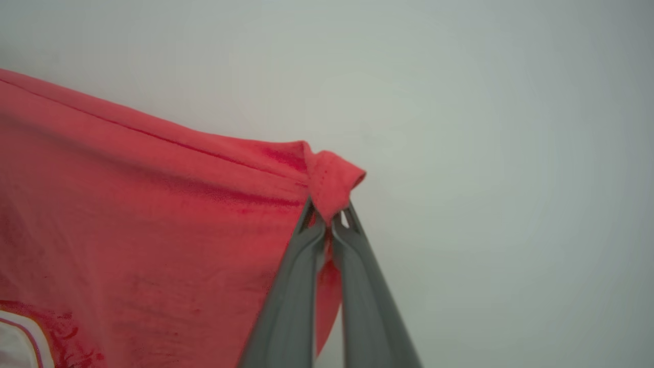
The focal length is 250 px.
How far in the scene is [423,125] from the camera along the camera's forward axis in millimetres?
183

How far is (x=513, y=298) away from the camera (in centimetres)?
24.4

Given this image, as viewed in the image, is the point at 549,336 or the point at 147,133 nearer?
the point at 147,133

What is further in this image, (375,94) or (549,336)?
(549,336)

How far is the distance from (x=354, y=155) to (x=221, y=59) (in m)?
0.123

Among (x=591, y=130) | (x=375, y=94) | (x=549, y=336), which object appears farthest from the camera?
(x=549, y=336)

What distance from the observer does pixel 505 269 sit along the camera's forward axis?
0.731ft

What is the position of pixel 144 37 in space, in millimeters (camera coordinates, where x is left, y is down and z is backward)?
(138, -110, -185)

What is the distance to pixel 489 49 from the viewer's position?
0.216 meters

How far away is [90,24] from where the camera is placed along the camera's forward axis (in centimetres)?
18.7

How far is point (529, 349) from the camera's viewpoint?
0.900ft

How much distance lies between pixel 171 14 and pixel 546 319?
0.445 metres

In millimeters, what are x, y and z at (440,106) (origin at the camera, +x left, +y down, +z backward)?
(-87, -57, -188)

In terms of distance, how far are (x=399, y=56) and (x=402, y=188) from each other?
0.365ft

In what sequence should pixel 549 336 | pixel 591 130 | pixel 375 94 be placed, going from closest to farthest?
pixel 375 94, pixel 591 130, pixel 549 336

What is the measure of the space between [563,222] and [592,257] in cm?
5.2

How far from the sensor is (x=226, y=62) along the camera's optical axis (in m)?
0.183

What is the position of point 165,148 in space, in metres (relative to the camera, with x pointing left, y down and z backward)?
(0.123, -0.025, -0.190)

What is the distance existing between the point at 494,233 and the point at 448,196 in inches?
2.17

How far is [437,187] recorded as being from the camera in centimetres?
19.9

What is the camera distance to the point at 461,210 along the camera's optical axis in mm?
205

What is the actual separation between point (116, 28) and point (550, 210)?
37.3 centimetres
